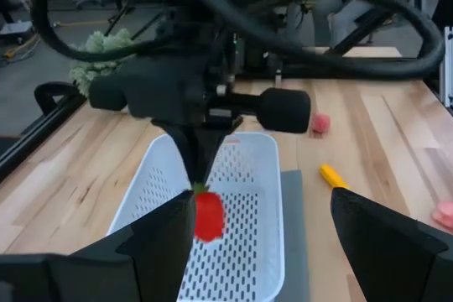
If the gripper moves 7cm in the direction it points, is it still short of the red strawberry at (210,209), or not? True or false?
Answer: true
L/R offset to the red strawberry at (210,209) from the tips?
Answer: 3.4cm left
